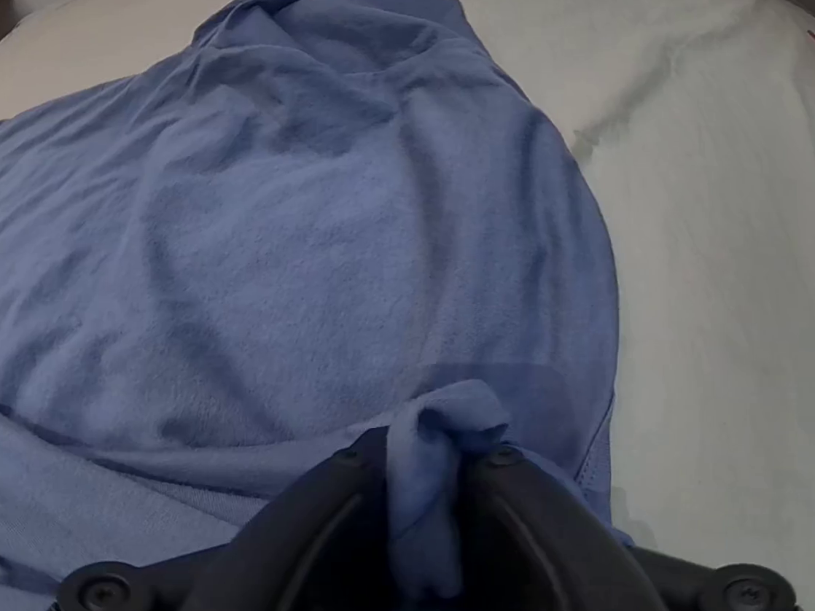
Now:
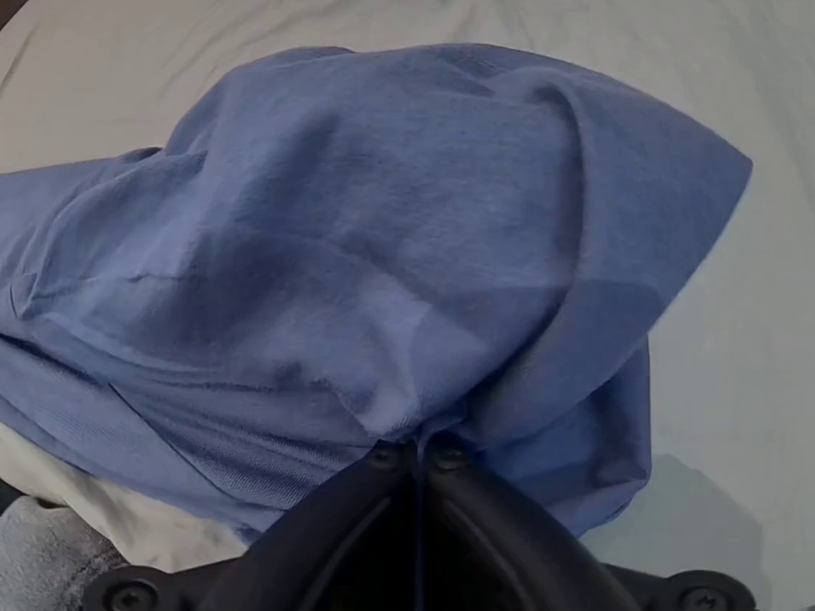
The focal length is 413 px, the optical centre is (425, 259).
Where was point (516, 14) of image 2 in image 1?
hidden
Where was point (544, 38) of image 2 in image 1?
hidden
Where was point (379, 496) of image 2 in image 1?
on the gripper
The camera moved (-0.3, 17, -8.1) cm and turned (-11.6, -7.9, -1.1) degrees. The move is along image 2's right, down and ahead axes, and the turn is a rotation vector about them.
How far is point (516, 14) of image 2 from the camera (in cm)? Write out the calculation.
Match in image 1: hidden, so can't triangulate
Depth ~ 18.6 cm
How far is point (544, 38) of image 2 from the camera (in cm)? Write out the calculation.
Match in image 1: hidden, so can't triangulate
Depth ~ 17.6 cm
